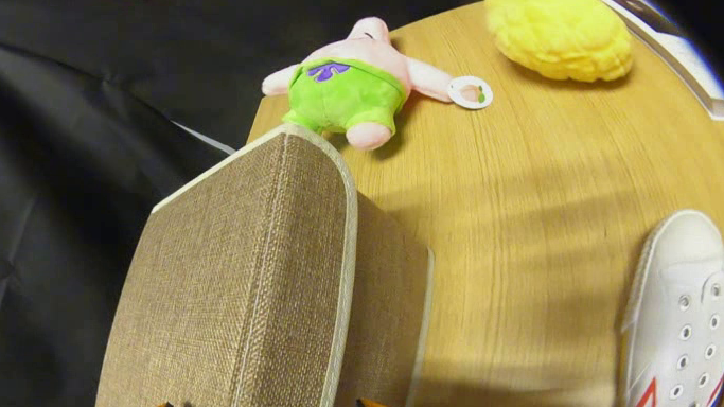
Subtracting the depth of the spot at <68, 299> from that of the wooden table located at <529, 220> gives -285mm.
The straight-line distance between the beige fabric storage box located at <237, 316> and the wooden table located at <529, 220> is 245mm.
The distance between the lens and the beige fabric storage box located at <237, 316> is 122mm.
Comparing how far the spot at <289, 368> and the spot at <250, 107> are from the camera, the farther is the spot at <250, 107>.
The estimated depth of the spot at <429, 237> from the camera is 321mm.
